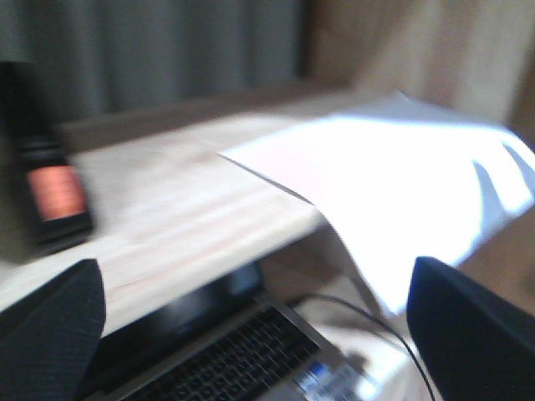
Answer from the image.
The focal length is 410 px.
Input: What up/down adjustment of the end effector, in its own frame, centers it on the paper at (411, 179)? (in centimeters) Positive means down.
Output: 5.8
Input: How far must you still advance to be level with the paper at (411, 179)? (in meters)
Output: 0.223
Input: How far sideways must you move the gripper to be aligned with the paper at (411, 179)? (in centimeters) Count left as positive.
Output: -13.2
